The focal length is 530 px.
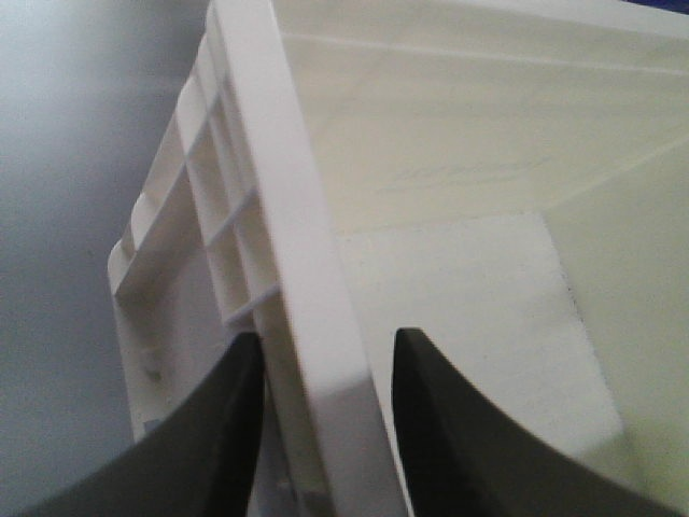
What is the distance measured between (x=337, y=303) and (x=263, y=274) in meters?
0.02

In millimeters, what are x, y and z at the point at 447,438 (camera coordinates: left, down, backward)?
(-17, 29, -77)

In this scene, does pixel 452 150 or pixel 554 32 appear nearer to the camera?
pixel 554 32

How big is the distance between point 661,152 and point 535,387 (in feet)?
0.64

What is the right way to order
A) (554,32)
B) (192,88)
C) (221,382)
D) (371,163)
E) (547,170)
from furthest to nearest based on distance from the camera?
(547,170), (371,163), (554,32), (192,88), (221,382)

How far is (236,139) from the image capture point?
0.378 feet

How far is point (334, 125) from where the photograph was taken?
0.23 metres

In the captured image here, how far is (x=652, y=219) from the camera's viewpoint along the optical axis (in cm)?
39.4

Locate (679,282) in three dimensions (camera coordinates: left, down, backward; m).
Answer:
(-0.251, 0.032, -0.385)

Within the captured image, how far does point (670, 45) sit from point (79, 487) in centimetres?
28.0

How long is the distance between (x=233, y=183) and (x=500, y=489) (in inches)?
3.32

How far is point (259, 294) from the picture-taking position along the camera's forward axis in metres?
0.12

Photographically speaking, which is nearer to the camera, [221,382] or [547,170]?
[221,382]

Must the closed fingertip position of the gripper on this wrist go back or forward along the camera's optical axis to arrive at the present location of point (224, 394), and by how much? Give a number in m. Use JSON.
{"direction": "back", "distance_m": 0.030}

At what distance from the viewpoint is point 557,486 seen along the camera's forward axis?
0.202ft

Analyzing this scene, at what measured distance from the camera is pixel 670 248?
1.265 feet

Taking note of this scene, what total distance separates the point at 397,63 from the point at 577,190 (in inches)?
12.25

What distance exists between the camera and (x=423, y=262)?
391 mm

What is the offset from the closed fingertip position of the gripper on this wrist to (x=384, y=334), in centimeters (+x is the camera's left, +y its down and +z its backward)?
(-3.6, 3.5, -24.0)

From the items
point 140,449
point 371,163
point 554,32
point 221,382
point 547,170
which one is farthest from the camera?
point 547,170

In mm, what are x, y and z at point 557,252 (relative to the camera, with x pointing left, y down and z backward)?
(-197, 13, -465)

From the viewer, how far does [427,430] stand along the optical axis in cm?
7.9

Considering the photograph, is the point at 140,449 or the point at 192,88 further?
the point at 192,88

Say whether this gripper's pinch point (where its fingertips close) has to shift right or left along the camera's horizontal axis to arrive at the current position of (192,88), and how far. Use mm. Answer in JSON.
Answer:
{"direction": "left", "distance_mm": 39}

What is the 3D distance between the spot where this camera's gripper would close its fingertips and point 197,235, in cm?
9.7

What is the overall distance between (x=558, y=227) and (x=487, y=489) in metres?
0.44

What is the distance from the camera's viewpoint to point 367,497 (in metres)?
0.10
